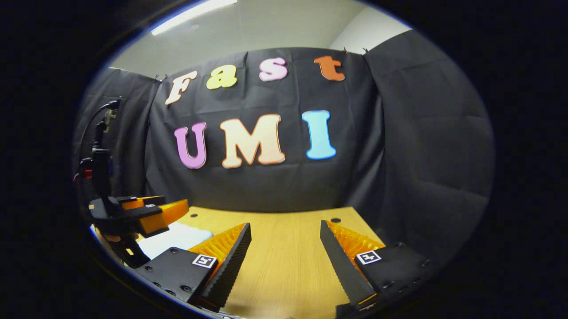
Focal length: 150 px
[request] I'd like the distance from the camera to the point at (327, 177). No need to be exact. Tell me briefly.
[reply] About 31 in.
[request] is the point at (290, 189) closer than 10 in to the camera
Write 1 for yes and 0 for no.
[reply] 0
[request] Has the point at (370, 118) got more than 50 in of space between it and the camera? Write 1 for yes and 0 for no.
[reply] 0
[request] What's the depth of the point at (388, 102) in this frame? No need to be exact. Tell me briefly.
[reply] Roughly 27 in.
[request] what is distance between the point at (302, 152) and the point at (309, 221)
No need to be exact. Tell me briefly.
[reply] About 17 in apart.
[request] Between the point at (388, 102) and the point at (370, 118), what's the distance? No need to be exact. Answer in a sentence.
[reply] They're about 8 in apart.
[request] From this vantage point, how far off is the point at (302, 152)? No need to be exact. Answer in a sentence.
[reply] The depth is 31 in.
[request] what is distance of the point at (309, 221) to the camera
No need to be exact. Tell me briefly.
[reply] About 27 in from the camera.
